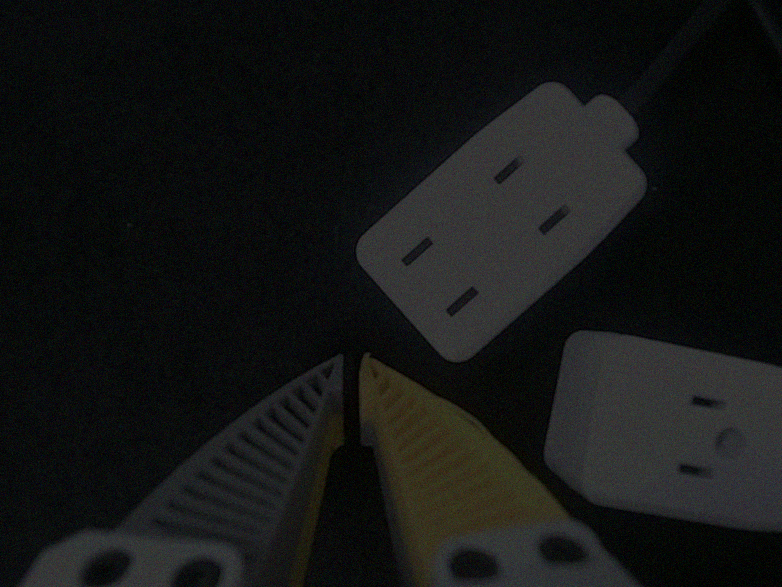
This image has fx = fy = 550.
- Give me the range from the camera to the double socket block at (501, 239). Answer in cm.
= 9.7
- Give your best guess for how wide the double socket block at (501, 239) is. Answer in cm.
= 2.9
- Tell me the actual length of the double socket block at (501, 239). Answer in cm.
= 5.5
